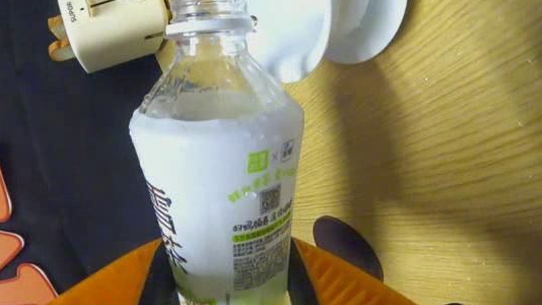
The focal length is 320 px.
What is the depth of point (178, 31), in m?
0.097
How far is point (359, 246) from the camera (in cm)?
26.1
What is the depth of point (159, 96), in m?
0.101
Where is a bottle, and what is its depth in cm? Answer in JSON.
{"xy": [214, 129], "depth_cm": 8.7}
